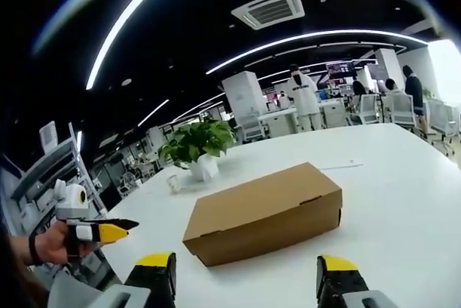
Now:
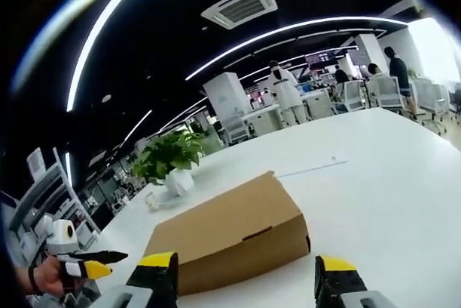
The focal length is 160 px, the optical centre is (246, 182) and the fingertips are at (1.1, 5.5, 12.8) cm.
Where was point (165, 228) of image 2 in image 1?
[205, 202]
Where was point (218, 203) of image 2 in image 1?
[256, 184]
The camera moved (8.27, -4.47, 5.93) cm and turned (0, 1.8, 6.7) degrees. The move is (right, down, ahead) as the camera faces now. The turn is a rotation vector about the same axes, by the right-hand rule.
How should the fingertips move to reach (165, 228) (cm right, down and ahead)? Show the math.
Match in image 1: (205, 202)
Lens distortion: too large to triangulate
Depth by eye ≈ 30.3 cm
Right of the camera ≈ -17.5 cm
Down from the camera ≈ 9.8 cm
Offset = (right, down, depth) - fingertips = (-17.5, 9.8, 30.3) - (1.1, 5.5, 12.8) = (-18.6, 4.3, 17.5) cm
Between the fingers? no
